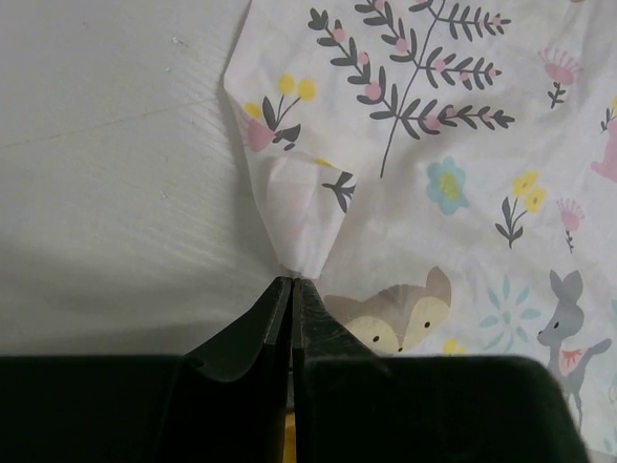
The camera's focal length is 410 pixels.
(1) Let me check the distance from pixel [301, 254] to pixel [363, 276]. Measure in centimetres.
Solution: That's roughly 3.9 centimetres.
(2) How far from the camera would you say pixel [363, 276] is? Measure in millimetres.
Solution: I'd estimate 181 millimetres.
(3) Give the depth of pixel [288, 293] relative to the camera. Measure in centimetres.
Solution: It's 13.2 centimetres away.
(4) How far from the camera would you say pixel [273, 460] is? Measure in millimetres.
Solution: Looks like 91 millimetres.
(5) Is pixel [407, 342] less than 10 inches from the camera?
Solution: yes
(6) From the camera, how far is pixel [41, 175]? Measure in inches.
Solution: 5.4 inches, roughly.
